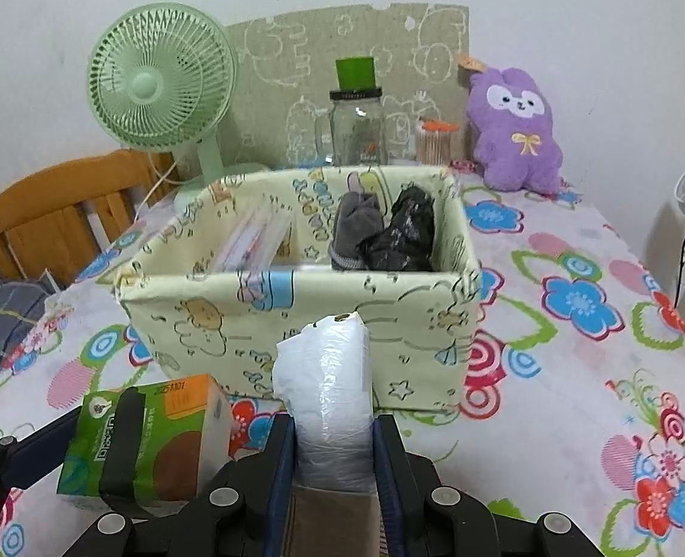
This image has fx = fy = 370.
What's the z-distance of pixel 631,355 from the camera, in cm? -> around 22.1 cm
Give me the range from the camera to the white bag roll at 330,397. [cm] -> around 11.3 cm
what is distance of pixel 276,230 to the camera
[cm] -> around 28.3 cm
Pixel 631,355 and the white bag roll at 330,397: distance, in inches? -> around 10.1 in
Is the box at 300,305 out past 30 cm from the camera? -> no
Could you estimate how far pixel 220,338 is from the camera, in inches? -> around 7.6 in
